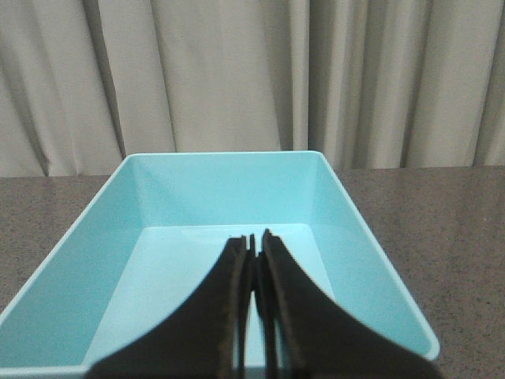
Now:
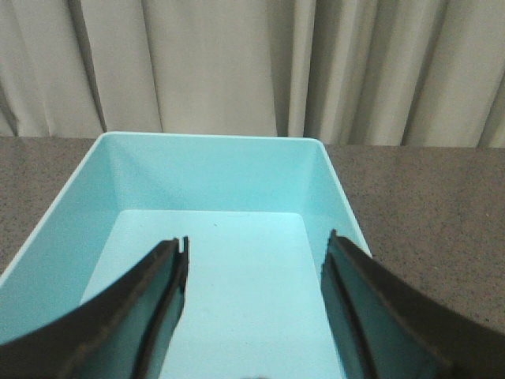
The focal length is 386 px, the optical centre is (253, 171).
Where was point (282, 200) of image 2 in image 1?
[290, 212]
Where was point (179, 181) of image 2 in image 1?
[196, 198]
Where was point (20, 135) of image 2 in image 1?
[50, 175]
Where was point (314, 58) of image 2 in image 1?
[312, 92]
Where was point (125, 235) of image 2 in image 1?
[148, 247]
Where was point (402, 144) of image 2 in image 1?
[402, 167]
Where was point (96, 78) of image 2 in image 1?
[119, 119]
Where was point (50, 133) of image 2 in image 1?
[77, 172]
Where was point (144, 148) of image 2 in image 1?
[164, 168]
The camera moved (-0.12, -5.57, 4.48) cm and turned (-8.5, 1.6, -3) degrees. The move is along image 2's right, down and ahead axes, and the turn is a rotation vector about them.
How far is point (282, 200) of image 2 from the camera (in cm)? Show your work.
Same point in image 1: (290, 212)
Lens distortion: small
Without the rotation = (290, 212) rotated by (8.5, -1.6, 3) degrees = (278, 156)
Shift in y = 156 − 200 = -44 px
Pixels from centre = 156 − 171 = -15 px
Depth = (focal length × move down − pixels from centre × move ahead) ÷ shift = (386 × (-5.57) − (-15) × 4.48) ÷ (-44) = (-2150.02 − (-67.2)) ÷ (-44) = -2082.82 ÷ (-44) = 47.3 cm
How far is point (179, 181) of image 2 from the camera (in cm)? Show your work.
Same point in image 1: (196, 198)
Lens distortion: small
Without the rotation = (196, 198) rotated by (8.5, -1.6, 3) degrees = (185, 137)
Shift in y = 137 − 181 = -44 px
Pixels from centre = 137 − 171 = -34 px
Depth = (focal length × move down − pixels from centre × move ahead) ÷ shift = (386 × (-5.57) − (-34) × 4.48) ÷ (-44) = (-2150.02 − (-152.32)) ÷ (-44) = -1997.7 ÷ (-44) = 45.4 cm
